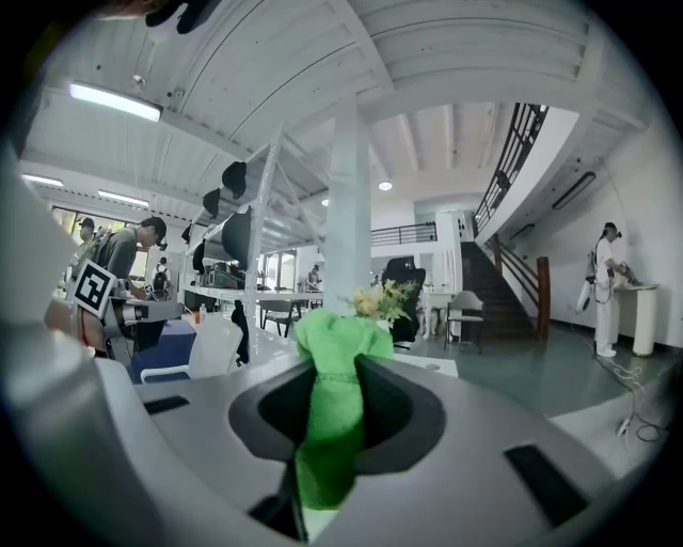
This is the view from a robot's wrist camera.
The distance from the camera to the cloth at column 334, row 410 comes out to 0.08 metres.
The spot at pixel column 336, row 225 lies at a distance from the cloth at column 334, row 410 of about 0.95 metres.
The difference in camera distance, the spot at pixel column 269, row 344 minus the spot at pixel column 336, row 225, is 0.21 metres.
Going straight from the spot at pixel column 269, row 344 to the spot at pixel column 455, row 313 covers 2.42 metres.
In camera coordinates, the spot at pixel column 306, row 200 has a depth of 1.31 metres.
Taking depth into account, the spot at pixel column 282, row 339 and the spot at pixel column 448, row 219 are 2.99 metres apart.
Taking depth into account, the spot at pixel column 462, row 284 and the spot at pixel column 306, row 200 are 2.44 metres apart.
